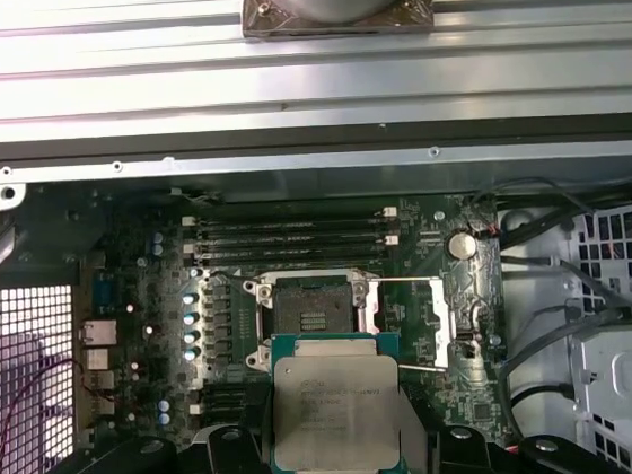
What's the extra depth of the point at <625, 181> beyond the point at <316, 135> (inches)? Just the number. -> 4.8
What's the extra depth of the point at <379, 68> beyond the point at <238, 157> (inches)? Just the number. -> 7.0
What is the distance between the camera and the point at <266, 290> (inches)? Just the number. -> 13.0
